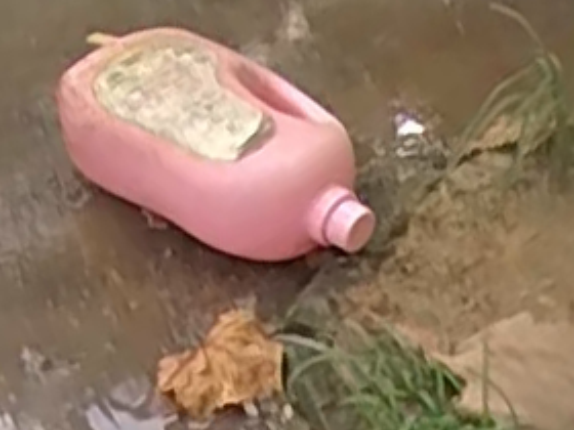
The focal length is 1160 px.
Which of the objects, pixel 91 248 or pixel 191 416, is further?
pixel 91 248

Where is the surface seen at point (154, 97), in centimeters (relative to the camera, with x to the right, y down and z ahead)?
(-13.0, -11.6, 113.4)

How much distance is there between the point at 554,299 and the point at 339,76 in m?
0.497

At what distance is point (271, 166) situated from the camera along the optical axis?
1091 mm

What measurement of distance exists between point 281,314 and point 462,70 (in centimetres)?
53.5

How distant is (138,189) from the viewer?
1181 millimetres

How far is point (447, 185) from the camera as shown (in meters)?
1.170

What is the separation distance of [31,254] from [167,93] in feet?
0.716

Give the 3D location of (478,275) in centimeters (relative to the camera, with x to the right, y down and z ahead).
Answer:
(17.4, 5.5, 108.0)

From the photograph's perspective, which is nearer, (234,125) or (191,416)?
(191,416)

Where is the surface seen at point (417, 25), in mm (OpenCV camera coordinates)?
(163, -238, 1462)

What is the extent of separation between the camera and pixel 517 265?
3.554 ft

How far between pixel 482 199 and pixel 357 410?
1.024 feet

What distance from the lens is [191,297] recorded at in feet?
3.686

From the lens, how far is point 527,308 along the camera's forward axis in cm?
104.0

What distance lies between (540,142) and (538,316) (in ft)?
0.702

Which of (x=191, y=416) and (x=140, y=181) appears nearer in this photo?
(x=191, y=416)

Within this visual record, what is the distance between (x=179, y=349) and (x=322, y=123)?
25.1cm

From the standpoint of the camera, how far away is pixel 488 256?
3.604 ft

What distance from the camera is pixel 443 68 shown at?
146.8cm

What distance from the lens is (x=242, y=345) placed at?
3.388 feet
